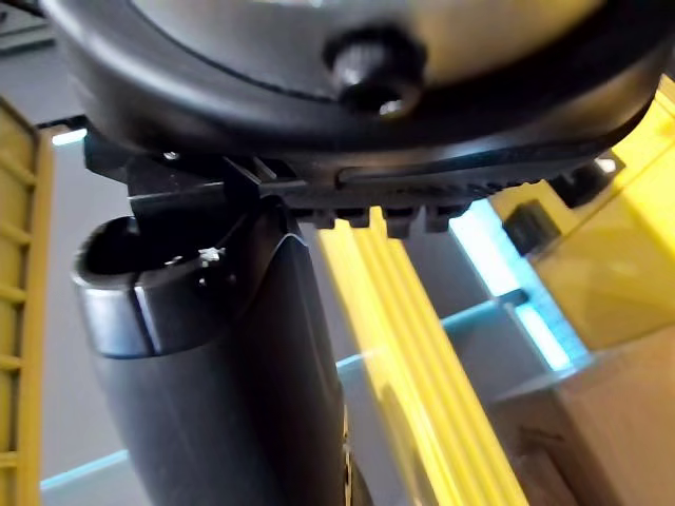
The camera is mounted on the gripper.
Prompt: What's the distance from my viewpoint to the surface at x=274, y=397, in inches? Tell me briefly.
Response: Approximately 2.4 in.

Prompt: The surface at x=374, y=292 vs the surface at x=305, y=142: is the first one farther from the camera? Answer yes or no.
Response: yes

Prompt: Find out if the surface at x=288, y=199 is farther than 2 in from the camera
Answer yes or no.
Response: yes

